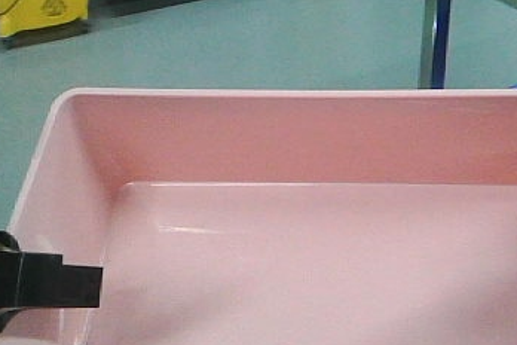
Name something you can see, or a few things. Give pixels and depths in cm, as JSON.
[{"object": "pink plastic bin", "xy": [263, 256], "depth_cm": 44.9}]
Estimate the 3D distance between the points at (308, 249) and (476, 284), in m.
0.103
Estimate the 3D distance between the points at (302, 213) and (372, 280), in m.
0.061
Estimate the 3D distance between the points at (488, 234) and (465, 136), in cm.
7.1
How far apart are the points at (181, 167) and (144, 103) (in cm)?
7.0
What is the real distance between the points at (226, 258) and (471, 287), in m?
0.149
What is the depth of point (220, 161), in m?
0.456
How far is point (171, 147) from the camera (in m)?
0.443
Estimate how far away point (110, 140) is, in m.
0.437
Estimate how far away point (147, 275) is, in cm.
44.3
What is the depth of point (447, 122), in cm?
41.4
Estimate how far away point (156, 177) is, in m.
0.472
